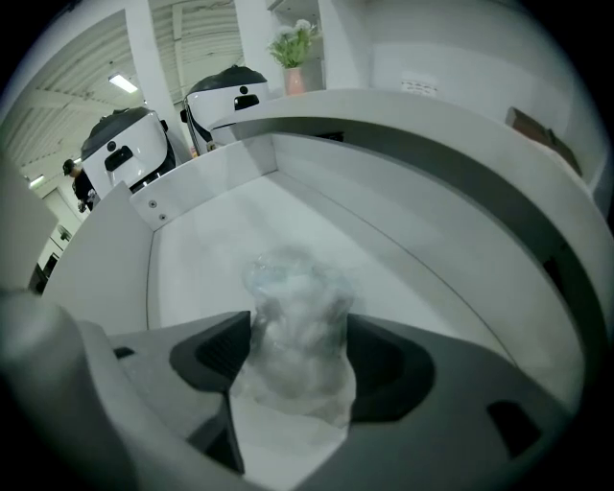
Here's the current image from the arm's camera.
How far do you reckon the spot at pixel column 193, row 130 is from the spot at pixel column 389, row 286 in cm? Answer in a sentence.
=> The straight-line distance between the spot at pixel column 193, row 130 and the spot at pixel column 389, row 286 is 130.9 cm.
how far the spot at pixel column 353, row 359 from the spot at pixel column 322, row 227
[cm] Answer in a sentence.
=> Measured in 3D, the distance from the spot at pixel column 353, row 359 to the spot at pixel column 322, row 227 is 13.3 cm.
Tell which is farther away: the spot at pixel column 353, row 359 or the spot at pixel column 389, row 286. Answer in a sentence.
=> Looking at the spot at pixel column 353, row 359 and the spot at pixel column 389, row 286, the one further back is the spot at pixel column 389, row 286.
